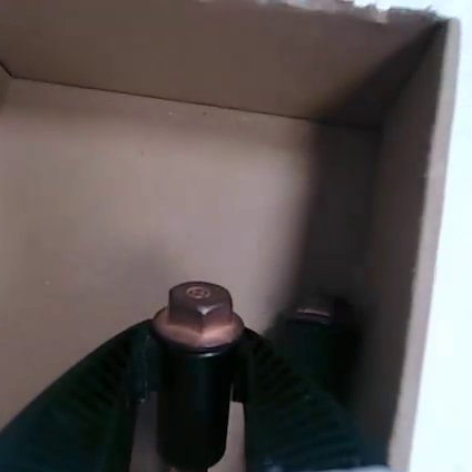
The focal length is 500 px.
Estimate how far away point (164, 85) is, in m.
0.177
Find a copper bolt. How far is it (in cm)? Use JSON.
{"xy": [199, 320], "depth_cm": 11.7}
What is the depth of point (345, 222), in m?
0.164
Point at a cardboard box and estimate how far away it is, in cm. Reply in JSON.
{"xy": [61, 160], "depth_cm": 18.2}
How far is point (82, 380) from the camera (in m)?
0.107
